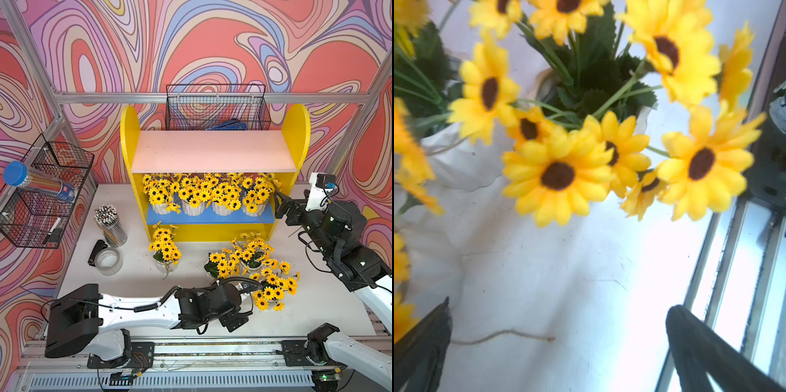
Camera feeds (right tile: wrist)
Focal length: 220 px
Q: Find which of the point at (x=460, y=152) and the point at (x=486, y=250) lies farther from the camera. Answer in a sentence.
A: The point at (x=486, y=250) lies farther out.
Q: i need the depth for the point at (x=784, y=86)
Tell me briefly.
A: Estimated at 0.238 meters.
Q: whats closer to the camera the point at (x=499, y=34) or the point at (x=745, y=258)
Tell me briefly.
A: Going with the point at (x=499, y=34).
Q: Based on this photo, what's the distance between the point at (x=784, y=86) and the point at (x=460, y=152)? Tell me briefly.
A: About 0.301 meters apart.
